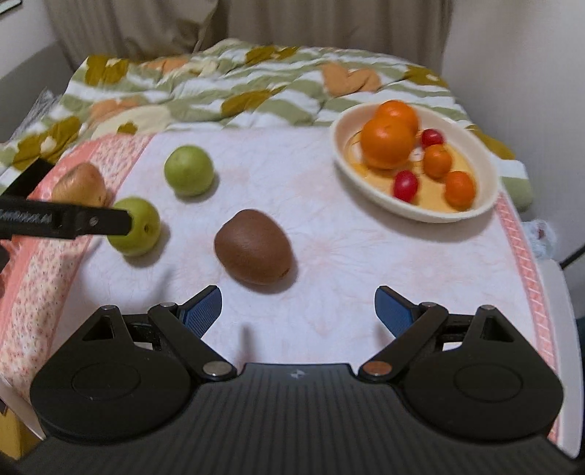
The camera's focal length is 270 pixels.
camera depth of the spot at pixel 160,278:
213 mm
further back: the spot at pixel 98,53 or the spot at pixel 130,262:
the spot at pixel 98,53
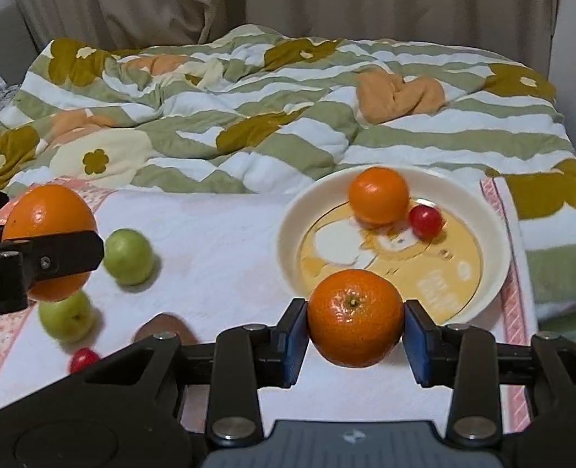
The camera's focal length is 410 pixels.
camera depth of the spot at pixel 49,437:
52 mm
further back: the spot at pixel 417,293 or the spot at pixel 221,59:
the spot at pixel 221,59
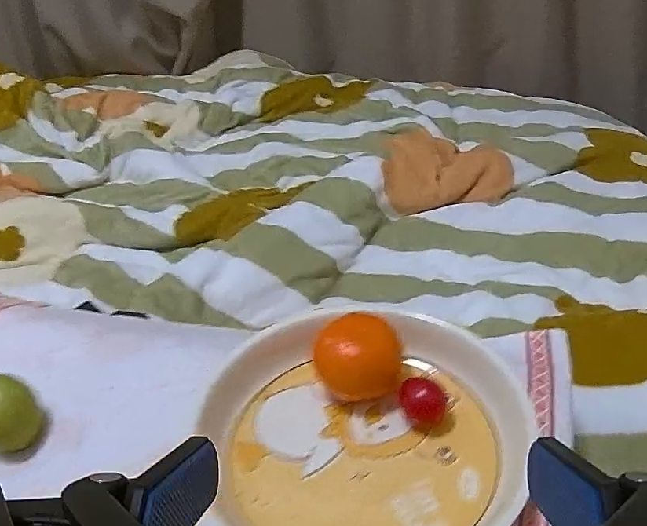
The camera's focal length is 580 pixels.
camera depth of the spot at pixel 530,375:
379 mm
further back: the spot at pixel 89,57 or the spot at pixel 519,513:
the spot at pixel 89,57
